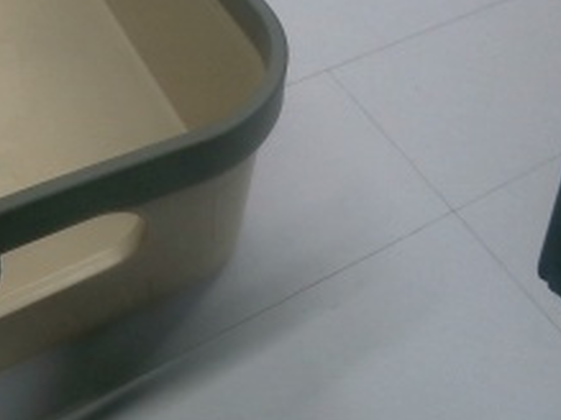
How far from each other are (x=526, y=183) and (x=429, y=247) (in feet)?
0.188

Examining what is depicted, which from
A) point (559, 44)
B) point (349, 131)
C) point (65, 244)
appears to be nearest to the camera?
point (65, 244)

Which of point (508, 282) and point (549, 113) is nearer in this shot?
point (508, 282)

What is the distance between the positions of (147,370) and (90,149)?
0.101 meters

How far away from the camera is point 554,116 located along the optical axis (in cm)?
26.9

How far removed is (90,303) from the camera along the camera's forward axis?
0.169 meters

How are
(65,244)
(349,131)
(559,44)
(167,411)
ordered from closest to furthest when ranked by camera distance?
1. (167,411)
2. (65,244)
3. (349,131)
4. (559,44)

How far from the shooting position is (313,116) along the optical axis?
0.839ft

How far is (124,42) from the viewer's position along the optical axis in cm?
27.0

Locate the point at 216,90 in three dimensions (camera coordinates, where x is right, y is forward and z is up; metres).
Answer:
(-0.023, 0.198, 0.042)

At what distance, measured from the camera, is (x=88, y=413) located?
0.174m

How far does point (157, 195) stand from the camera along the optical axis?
134 mm

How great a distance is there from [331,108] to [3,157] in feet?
0.480

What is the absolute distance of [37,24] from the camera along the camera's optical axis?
0.273 metres

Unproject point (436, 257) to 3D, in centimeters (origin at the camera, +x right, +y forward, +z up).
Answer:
(6.0, 22.1, -1.8)

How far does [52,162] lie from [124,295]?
0.084 m

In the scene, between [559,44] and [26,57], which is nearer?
[26,57]

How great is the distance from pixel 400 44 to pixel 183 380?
198mm

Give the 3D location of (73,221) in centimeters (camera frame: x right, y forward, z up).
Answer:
(-4.8, 12.5, -0.3)

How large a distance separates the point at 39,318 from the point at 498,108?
0.718 feet

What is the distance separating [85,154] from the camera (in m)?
0.232

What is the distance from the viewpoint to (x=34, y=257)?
0.656ft
